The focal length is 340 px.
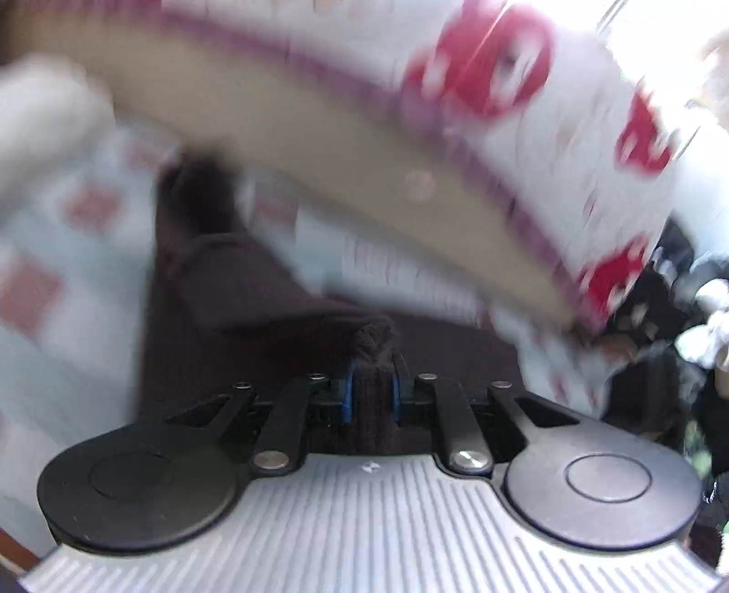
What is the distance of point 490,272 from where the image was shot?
2.037 feet

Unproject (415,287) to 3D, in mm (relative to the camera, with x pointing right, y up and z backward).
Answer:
(73, 21, -536)

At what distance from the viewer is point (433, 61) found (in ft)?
1.213

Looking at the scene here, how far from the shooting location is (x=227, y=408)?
88 millimetres

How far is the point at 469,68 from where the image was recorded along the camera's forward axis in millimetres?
374

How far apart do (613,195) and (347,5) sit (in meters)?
0.543

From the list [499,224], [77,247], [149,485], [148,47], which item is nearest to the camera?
[149,485]

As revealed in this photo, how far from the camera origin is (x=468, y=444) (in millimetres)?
72

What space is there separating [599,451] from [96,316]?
315mm

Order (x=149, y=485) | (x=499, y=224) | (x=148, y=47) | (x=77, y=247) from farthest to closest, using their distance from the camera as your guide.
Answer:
(x=499, y=224), (x=148, y=47), (x=77, y=247), (x=149, y=485)

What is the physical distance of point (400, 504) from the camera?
0.057 meters

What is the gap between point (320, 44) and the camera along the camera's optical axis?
0.351 meters

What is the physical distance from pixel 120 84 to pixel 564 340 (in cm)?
111.0

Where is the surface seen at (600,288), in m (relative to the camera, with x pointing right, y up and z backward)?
(0.515, 0.027, -0.639)

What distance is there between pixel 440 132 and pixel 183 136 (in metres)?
0.386

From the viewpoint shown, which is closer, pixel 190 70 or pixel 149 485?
pixel 149 485

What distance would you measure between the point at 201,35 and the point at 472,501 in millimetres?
539

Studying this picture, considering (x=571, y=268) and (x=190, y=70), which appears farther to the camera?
(x=571, y=268)

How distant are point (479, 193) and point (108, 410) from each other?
54.6 centimetres

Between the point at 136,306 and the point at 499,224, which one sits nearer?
the point at 136,306

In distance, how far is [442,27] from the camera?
33.6 cm

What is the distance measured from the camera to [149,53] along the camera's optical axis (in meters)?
0.324

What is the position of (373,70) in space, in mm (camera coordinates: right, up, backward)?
(7, 302, -378)
